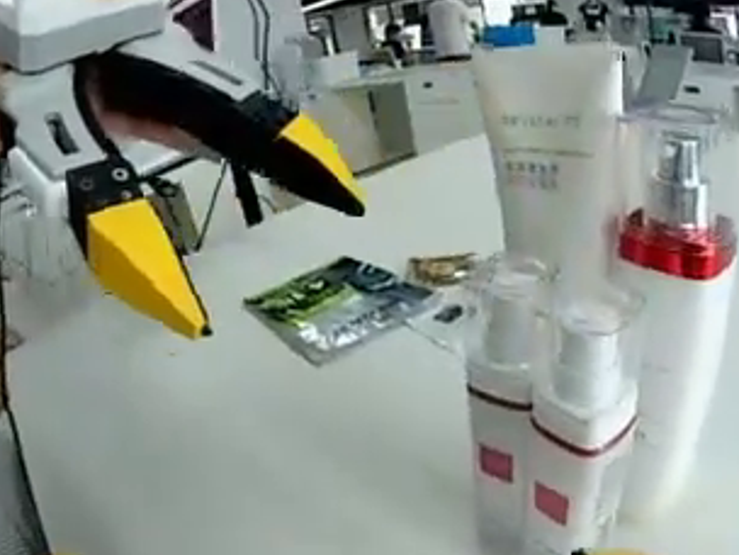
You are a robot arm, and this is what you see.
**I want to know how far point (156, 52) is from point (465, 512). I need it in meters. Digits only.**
0.254

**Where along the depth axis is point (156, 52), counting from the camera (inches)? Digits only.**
8.0

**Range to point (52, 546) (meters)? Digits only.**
0.226

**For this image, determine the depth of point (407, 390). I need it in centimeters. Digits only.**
31.2

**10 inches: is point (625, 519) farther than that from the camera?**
No.

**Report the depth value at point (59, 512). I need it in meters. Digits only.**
0.252

